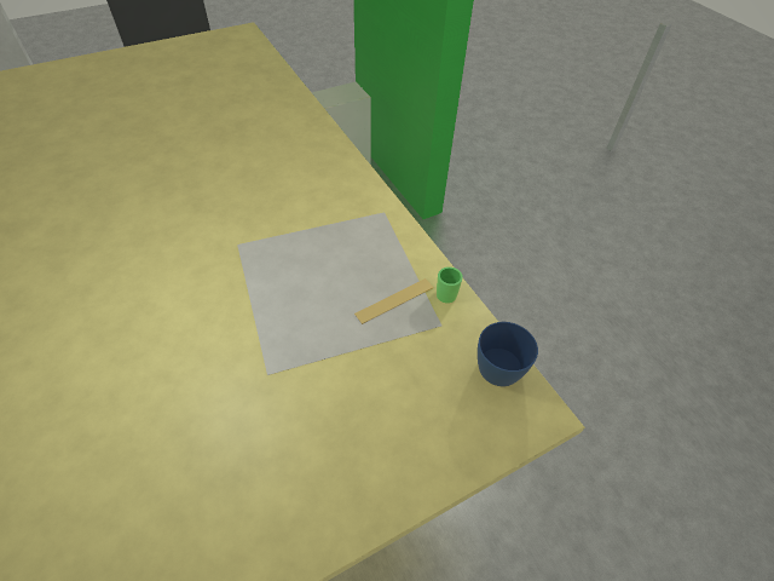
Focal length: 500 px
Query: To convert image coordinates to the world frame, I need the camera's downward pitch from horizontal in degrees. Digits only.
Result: 51
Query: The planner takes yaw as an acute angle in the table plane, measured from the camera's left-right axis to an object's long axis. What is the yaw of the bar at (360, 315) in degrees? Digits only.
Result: 33
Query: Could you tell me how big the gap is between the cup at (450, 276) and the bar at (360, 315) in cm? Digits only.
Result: 1.1
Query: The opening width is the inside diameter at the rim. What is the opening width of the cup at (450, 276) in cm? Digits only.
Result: 4.6
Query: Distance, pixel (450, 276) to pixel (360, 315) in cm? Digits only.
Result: 22.6
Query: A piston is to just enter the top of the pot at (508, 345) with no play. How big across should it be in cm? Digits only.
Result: 11.2
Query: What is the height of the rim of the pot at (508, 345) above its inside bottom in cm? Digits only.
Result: 7.9
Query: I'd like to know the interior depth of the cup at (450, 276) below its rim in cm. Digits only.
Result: 6.6
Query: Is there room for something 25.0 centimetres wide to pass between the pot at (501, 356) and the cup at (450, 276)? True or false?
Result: false
